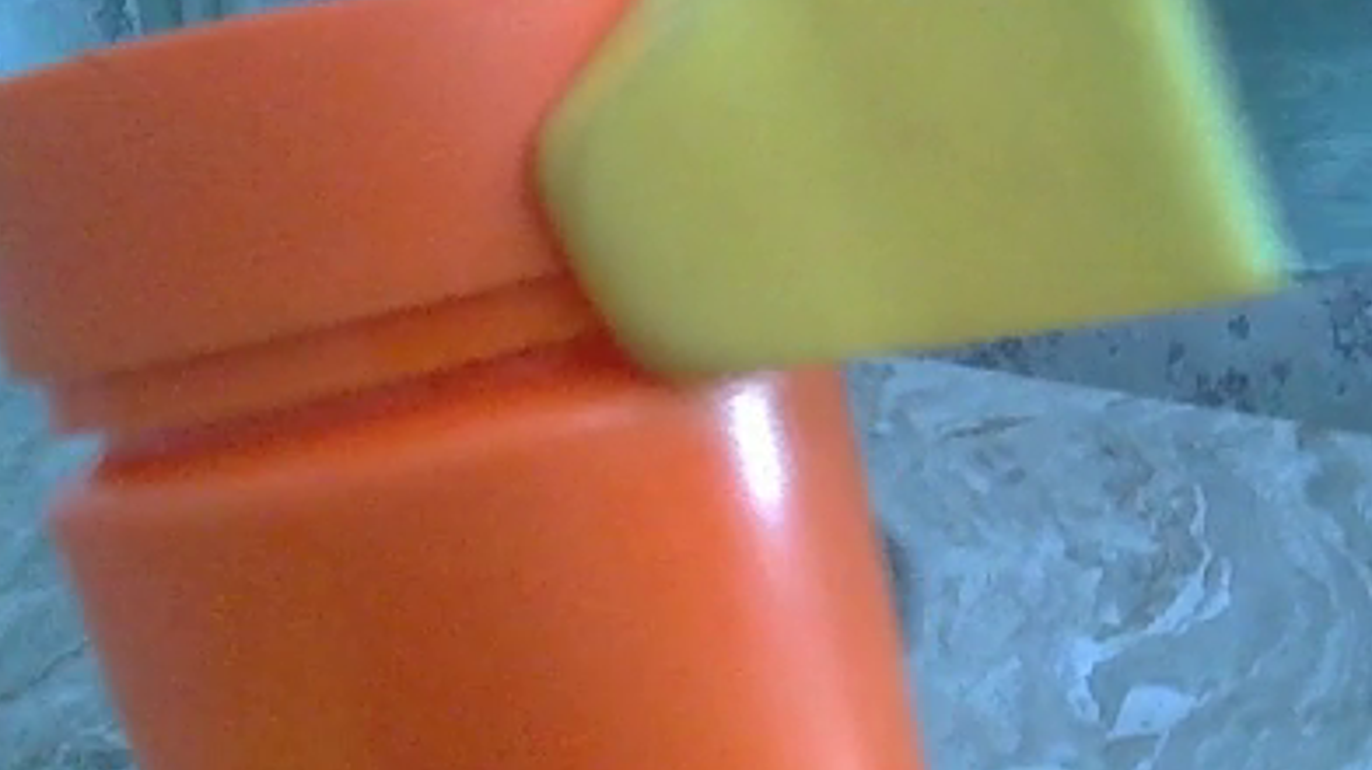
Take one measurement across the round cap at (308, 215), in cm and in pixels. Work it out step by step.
Physical size: about 1.6 cm
Endpoints: (284, 8), (324, 345)
Size in pixels = sqrt((324 - 284)^2 + (345 - 8)^2) = 339 px
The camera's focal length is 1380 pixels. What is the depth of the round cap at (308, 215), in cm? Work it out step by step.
Distance from the camera = focal length * physical size / size in pixels = 1380 * 1.6 / 339 = 6.5 cm
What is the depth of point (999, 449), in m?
0.577
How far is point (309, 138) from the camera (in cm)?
6.7
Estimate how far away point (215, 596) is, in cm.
7.2
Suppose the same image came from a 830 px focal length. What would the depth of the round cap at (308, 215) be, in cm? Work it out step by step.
Distance from the camera = focal length * physical size / size in pixels = 830 * 1.6 / 339 = 3.9 cm
